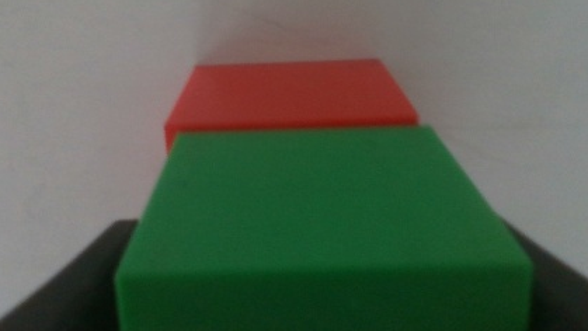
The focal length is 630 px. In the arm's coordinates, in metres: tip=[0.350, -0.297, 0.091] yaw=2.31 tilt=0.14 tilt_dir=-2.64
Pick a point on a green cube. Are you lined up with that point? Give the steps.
Green cube: pixel (322, 243)
Where the gripper would land: (297, 153)
Offset right in the image: about 0.001 m
Offset up in the image: about 0.016 m (measured parallel to the ground, though from here the point appears below the landing spot)
Image right, in the arm's axes = (cos(yaw), sin(yaw)) = (cos(2.31), sin(2.31)) = (-0.674, 0.739)
Image up, in the arm's axes = (-sin(yaw), cos(yaw)) = (-0.739, -0.674)
Move = offset right * image right + offset up * image up = 0.001 * (-0.674, 0.739) + 0.016 * (-0.739, -0.674) = (-0.012, -0.010) m
Target = tip + move = (0.350, -0.297) + (-0.012, -0.010) = (0.338, -0.307) m
Distance to move = sqrt((-0.012)^2 + (-0.010)^2) = 0.016 m
Lined up (within 0.02 m)? 0.016 < 0.02, so yes
